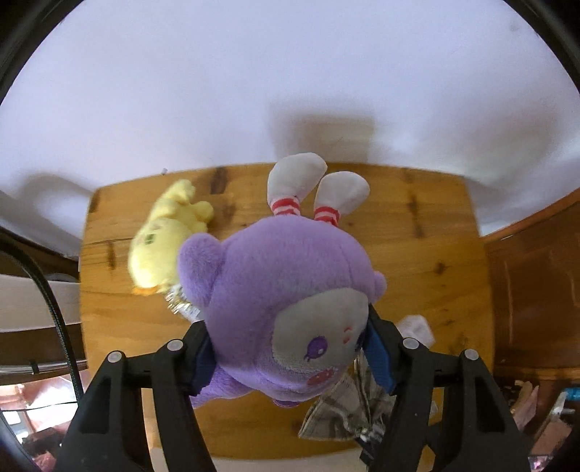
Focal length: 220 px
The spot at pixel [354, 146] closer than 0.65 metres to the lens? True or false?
True.
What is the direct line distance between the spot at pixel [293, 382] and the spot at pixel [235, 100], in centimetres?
22.8 centimetres.
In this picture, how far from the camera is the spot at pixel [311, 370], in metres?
0.084 metres.
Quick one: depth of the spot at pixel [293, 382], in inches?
3.3 inches.
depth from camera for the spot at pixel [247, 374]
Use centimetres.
8.5 centimetres.
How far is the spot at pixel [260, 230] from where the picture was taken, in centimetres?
9.2 centimetres.
